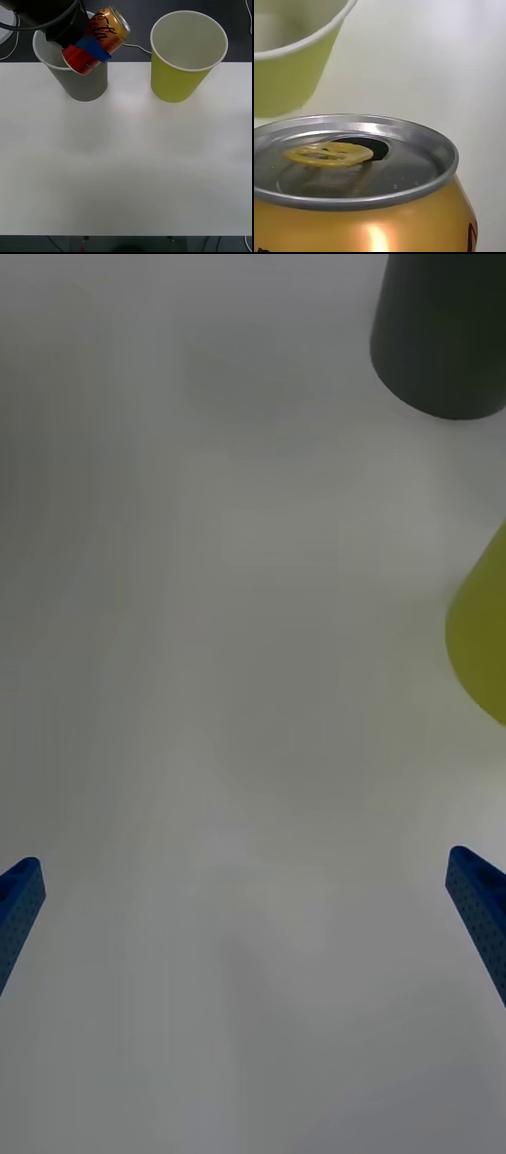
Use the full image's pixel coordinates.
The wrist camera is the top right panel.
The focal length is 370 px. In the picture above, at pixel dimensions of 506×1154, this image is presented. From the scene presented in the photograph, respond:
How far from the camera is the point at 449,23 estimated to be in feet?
1.99

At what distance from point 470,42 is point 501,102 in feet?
0.35

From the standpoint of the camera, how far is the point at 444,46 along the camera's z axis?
1.938ft

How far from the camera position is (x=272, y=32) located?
0.52m

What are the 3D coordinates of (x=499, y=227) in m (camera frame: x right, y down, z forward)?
(0.167, 0.142, 0.525)

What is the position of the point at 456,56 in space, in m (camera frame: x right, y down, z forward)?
(0.116, -0.106, 0.591)

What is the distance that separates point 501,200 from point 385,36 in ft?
0.96

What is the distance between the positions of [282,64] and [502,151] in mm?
382

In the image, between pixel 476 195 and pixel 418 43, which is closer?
pixel 476 195

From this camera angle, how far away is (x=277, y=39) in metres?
0.52

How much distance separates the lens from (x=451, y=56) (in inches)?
23.15

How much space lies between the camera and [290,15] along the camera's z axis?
519 millimetres

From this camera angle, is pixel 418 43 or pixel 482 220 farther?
pixel 418 43

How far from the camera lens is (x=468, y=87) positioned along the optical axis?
1.901 feet

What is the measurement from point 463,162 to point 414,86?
0.13 m

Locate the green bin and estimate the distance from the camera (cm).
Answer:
(262, 80), 31.5 cm

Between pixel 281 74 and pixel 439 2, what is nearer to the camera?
pixel 281 74

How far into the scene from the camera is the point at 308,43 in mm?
274
